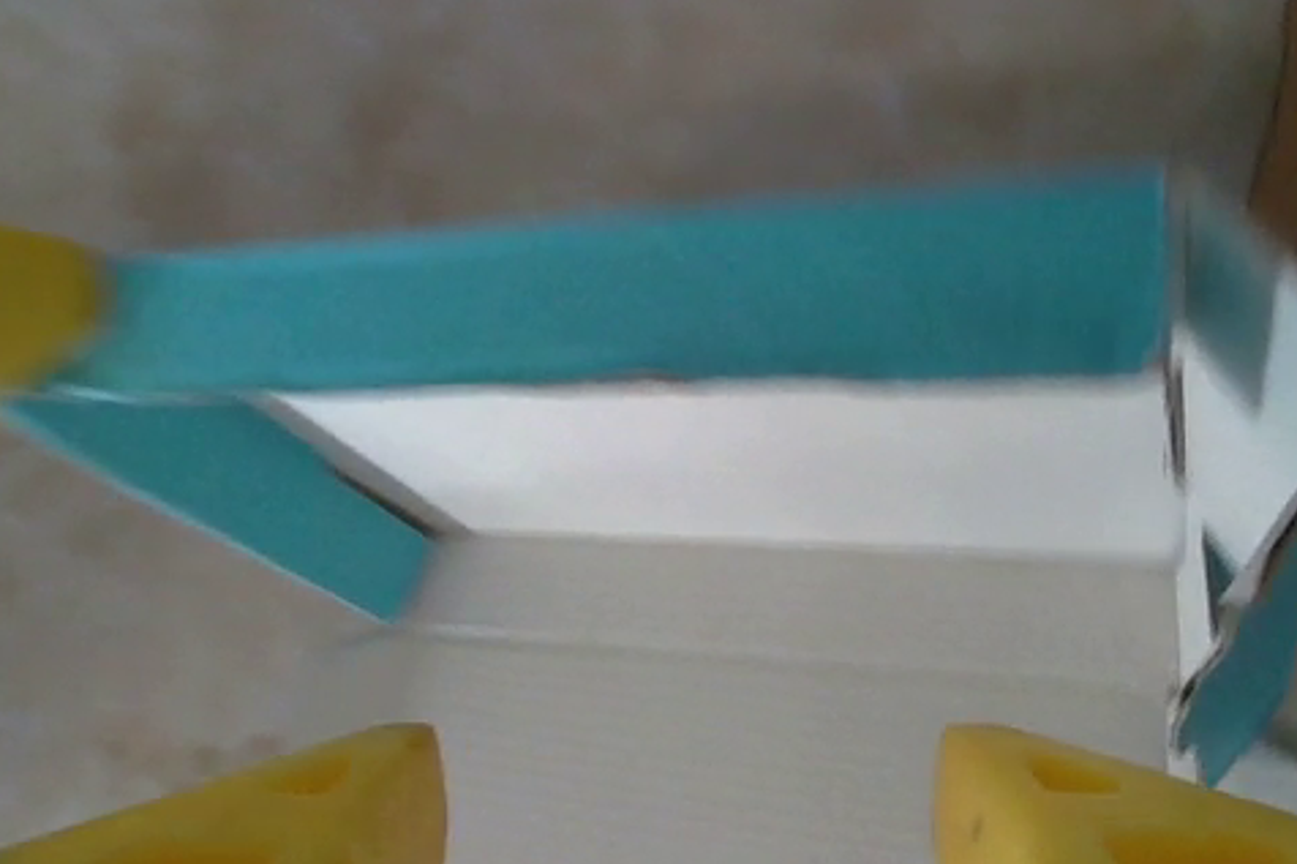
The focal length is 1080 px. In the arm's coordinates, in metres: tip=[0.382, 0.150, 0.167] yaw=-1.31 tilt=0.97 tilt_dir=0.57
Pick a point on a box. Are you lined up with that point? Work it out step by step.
Box: pixel (723, 500)
Going straight down, the gripper lands at: (984, 844)
Offset right in the image ≈ -0.043 m
Offset up in the image ≈ 0.071 m
Image right, in the arm's axes = (cos(yaw), sin(yaw)) = (cos(-1.31), sin(-1.31)) = (0.258, -0.966)
Image up, in the arm's axes = (-sin(yaw), cos(yaw)) = (0.966, 0.258)
Move = offset right × image right + offset up × image up = -0.043 × (0.258, -0.966) + 0.071 × (0.966, 0.258) = (0.057, 0.060) m
Goal = tip + move = (0.382, 0.150) + (0.057, 0.060) = (0.439, 0.210) m
Length of the move = √(0.057² + 0.060²) = 0.083 m
Lined up (within 0.02 m)? 0.083 ≥ 0.02, so no
